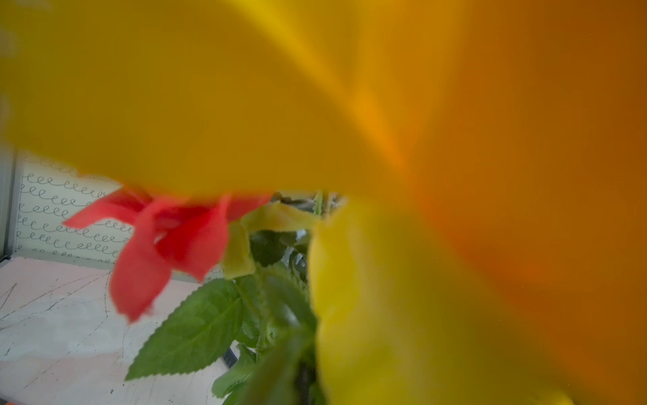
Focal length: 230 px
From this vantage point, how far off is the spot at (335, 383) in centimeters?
approximately 6.2cm
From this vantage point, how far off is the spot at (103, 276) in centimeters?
approximately 41.9cm
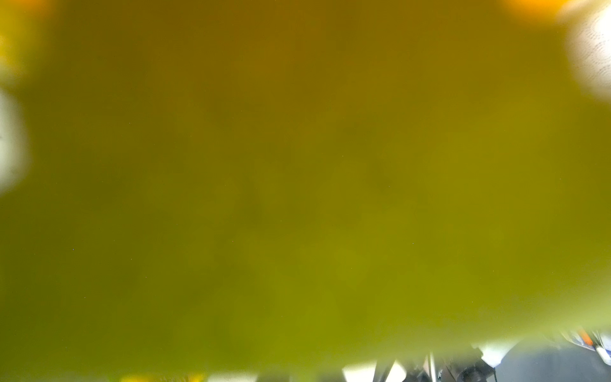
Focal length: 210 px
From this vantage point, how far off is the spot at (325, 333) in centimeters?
approximately 6.8cm
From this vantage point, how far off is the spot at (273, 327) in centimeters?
approximately 6.6cm
